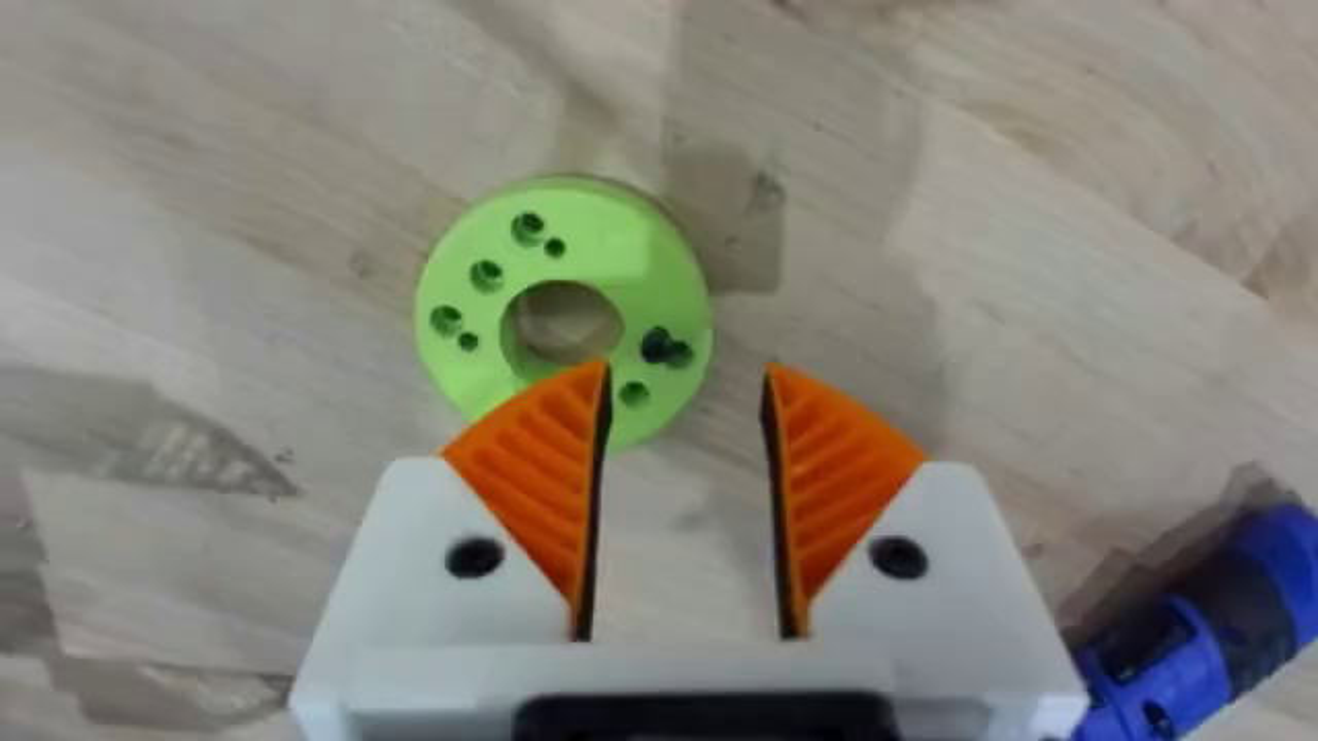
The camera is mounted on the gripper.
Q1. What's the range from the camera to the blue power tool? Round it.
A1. 26 cm

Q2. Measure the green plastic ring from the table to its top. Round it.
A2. 2 cm

